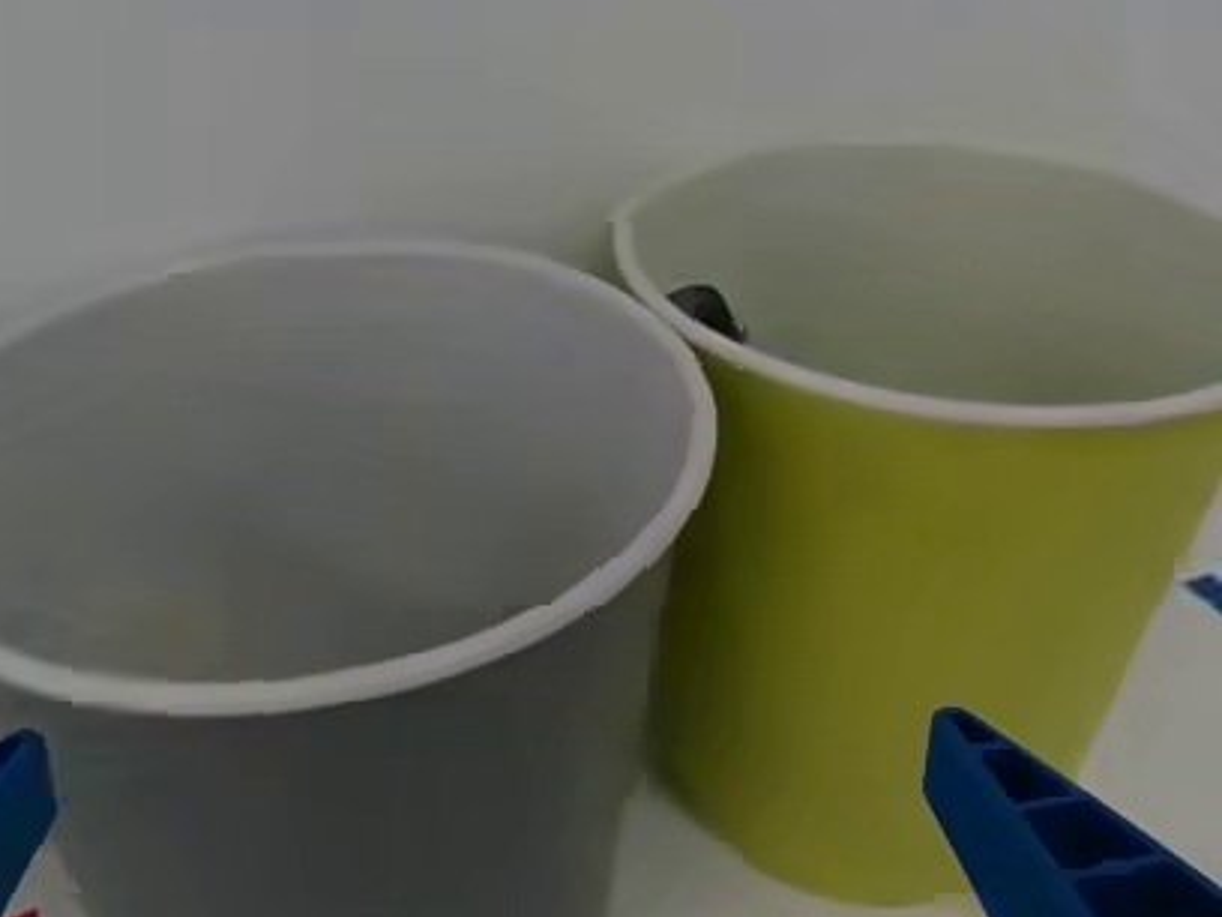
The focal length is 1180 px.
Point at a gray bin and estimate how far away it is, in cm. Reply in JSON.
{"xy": [315, 702], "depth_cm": 21.7}
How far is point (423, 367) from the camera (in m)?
0.397
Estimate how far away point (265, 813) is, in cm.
24.3
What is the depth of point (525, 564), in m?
0.403
